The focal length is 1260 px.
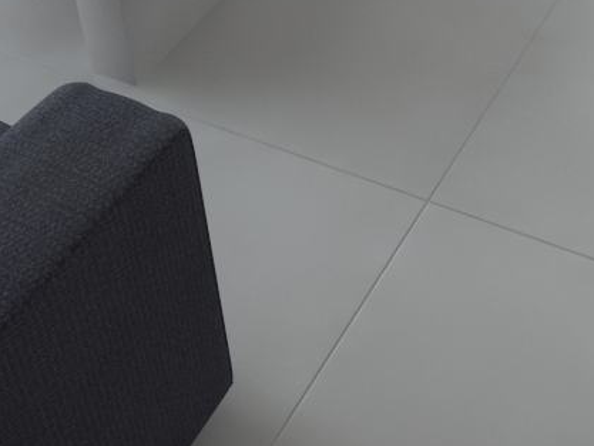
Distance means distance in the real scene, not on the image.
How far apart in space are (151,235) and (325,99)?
0.78 m

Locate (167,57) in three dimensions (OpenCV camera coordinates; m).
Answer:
(-0.22, -0.28, 2.18)

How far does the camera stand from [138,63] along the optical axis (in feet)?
6.93

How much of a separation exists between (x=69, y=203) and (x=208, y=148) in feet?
2.52

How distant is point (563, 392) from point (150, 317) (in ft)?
1.89

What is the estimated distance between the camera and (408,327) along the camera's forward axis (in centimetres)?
176

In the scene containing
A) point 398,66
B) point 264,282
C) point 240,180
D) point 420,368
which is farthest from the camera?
point 398,66

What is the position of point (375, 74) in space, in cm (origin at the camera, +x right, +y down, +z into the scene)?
(13, -25, 211)

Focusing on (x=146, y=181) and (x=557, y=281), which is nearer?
(x=146, y=181)

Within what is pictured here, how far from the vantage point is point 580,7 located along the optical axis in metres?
2.19

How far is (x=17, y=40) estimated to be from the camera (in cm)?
224

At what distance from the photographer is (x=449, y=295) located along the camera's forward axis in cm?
179

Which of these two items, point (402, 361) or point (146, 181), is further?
point (402, 361)

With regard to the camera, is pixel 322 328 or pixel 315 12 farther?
pixel 315 12

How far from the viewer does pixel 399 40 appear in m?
2.17

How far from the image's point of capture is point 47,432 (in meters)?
1.31

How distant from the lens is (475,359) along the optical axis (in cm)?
172

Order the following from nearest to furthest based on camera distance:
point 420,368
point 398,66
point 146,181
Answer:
point 146,181
point 420,368
point 398,66

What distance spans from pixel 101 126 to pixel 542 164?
0.84 meters

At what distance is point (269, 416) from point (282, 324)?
145 mm

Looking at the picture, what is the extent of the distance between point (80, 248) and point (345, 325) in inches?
23.8

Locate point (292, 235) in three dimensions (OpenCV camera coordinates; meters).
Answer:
(-0.01, 0.02, 1.89)

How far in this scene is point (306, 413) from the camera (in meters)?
1.69
